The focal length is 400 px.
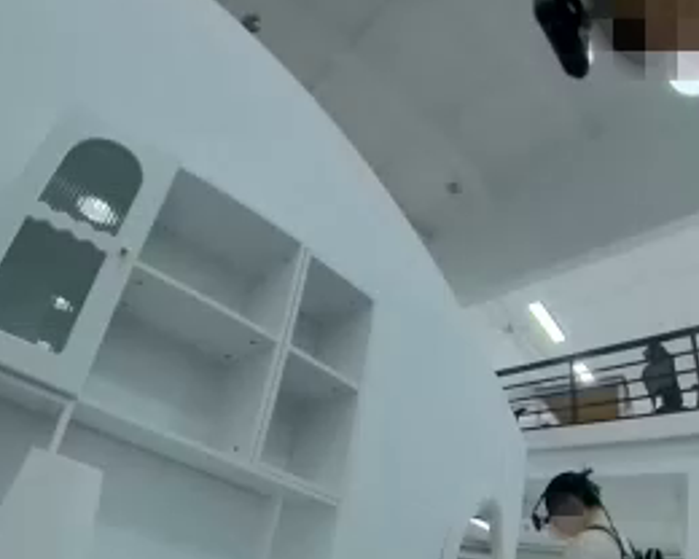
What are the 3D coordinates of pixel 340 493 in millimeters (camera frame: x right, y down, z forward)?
(5, 526, 956)

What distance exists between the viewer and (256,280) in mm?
1291

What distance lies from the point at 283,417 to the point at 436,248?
4805 mm

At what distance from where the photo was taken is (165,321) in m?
0.97

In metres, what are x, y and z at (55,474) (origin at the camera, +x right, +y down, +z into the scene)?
(-0.363, 0.230, 0.375)

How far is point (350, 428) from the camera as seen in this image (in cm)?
106.4

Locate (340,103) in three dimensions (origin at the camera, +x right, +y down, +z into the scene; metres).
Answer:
(-0.023, -1.826, 4.522)

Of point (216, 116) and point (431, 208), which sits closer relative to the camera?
point (216, 116)

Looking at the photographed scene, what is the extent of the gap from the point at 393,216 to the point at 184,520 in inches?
64.96

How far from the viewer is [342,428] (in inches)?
42.54

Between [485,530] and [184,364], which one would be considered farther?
[485,530]

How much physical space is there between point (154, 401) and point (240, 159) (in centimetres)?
94.8

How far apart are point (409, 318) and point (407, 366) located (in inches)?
9.06

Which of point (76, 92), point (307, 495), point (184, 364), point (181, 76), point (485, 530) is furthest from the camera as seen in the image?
point (485, 530)

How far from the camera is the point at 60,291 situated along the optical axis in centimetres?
65.0

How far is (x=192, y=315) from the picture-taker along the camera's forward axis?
0.94m

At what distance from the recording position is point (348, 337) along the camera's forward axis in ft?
4.22

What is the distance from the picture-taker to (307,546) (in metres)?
0.92

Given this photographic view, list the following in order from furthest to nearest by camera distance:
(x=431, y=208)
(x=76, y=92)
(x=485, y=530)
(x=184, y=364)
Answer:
(x=431, y=208) → (x=485, y=530) → (x=76, y=92) → (x=184, y=364)

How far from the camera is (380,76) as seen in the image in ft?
14.38

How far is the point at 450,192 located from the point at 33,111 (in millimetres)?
4736

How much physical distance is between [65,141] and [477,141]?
15.161ft

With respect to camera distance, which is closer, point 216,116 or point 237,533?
point 237,533
